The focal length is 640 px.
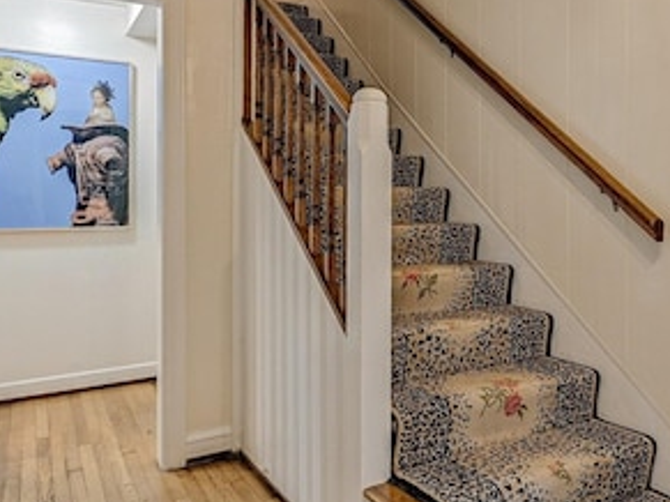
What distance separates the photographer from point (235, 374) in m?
3.05

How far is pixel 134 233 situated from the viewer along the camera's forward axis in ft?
14.2

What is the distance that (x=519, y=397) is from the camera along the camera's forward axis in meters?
2.14

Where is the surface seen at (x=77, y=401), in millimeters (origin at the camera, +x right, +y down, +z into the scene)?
(-1390, 818, 4068)

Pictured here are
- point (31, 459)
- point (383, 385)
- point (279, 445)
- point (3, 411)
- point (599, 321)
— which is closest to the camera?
point (383, 385)

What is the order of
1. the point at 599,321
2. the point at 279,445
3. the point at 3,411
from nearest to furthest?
the point at 599,321, the point at 279,445, the point at 3,411

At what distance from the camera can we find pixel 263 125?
280 cm

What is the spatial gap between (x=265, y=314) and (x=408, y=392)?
0.81 meters

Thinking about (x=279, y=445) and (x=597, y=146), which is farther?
(x=279, y=445)

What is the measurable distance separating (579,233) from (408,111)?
137 centimetres

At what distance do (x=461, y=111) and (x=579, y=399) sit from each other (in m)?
1.40

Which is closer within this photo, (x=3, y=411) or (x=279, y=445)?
(x=279, y=445)

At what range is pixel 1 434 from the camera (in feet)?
11.8

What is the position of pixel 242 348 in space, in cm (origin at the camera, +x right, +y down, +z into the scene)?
(-37, 42, 303)

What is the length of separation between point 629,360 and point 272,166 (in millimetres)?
1541

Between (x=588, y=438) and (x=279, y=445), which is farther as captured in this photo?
(x=279, y=445)

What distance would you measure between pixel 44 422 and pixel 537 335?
2.63m

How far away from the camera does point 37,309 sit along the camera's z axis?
414 centimetres

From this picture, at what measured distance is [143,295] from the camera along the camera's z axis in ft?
14.3

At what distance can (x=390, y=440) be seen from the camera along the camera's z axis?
1.96 m

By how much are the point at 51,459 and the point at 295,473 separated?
1325mm

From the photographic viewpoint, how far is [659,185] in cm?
194

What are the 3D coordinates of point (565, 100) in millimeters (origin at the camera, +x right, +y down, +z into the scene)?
(895, -583, 2300)
